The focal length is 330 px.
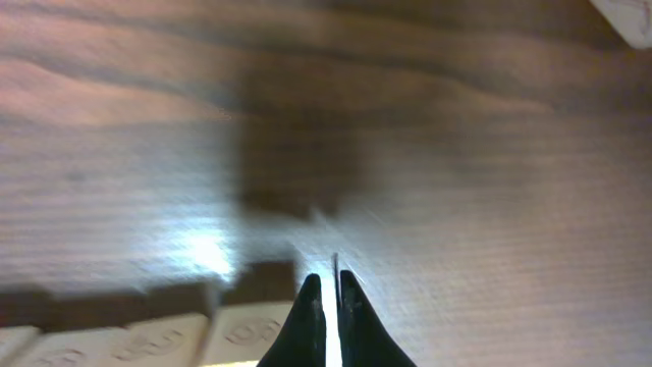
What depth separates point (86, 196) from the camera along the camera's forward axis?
4.33 inches

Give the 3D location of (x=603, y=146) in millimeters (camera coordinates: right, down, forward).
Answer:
(105, -13, 122)

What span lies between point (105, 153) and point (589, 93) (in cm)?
16.9

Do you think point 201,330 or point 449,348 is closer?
point 201,330

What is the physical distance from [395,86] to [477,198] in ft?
0.17

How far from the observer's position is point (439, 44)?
0.11 m

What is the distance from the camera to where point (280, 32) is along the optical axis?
105 mm

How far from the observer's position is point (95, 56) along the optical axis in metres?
0.10

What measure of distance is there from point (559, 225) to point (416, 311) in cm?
6.5

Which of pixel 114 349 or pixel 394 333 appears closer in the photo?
pixel 114 349

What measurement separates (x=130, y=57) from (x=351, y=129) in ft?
0.24

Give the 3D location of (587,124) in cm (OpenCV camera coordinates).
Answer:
(9.7, -2.1, 12.0)

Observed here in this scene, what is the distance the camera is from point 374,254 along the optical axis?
0.12 m

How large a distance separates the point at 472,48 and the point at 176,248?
123 millimetres

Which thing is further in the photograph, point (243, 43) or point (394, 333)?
point (394, 333)

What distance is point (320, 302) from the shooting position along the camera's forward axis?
7.6 cm

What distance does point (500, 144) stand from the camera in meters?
0.12

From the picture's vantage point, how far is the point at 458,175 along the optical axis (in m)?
0.12

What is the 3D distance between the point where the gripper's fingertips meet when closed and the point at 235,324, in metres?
0.03

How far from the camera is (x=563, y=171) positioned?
12.3cm

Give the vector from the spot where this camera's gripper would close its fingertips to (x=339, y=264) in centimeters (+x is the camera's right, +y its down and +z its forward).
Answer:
(0.6, -0.4, 2.8)

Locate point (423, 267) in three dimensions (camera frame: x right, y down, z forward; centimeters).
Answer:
(3.8, 3.3, 12.6)

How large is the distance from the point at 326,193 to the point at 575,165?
9.4 centimetres

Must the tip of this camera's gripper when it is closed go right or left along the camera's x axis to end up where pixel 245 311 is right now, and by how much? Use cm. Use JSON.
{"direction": "left", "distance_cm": 2.8}

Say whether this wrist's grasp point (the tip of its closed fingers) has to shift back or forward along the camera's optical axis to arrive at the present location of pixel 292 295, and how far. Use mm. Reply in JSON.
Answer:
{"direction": "forward", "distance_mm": 29}
